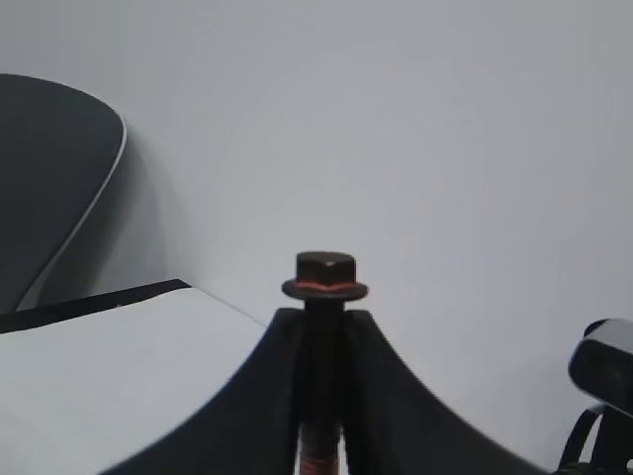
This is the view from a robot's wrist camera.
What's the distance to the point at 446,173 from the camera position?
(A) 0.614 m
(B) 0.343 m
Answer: A
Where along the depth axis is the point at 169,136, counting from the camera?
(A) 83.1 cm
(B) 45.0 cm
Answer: A
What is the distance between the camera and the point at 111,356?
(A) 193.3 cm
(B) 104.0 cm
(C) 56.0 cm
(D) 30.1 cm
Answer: C
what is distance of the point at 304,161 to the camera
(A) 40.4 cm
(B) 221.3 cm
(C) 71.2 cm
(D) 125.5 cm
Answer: C
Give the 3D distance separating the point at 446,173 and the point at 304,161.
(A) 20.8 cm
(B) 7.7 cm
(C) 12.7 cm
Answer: A
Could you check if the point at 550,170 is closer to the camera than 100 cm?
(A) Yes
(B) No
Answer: A
